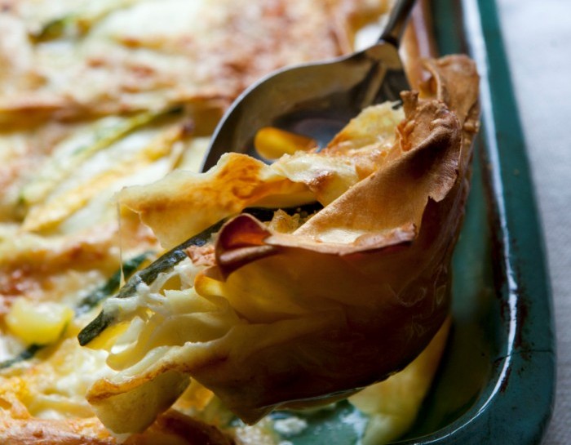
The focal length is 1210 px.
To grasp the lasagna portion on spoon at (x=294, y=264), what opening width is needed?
6.6 cm.
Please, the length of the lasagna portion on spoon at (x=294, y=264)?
11.6 cm.
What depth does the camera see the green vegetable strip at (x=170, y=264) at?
29.7 cm.
